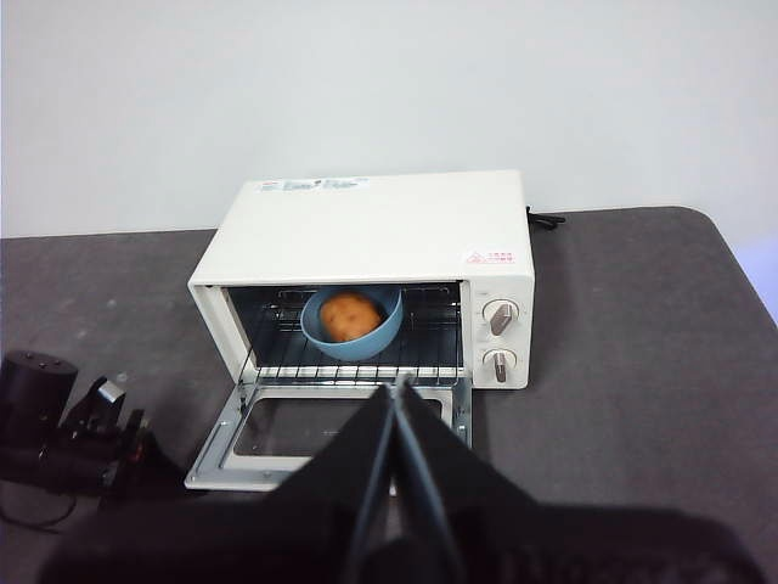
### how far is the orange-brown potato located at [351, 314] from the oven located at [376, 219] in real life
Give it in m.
It comes to 0.112 metres.

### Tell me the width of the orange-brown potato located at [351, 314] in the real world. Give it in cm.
Best guess: 6.3 centimetres.

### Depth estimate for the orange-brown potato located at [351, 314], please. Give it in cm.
Approximately 60.2 centimetres.

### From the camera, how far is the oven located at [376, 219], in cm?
I'd say 62.2 centimetres.

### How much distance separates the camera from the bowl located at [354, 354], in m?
That's 0.624 metres.

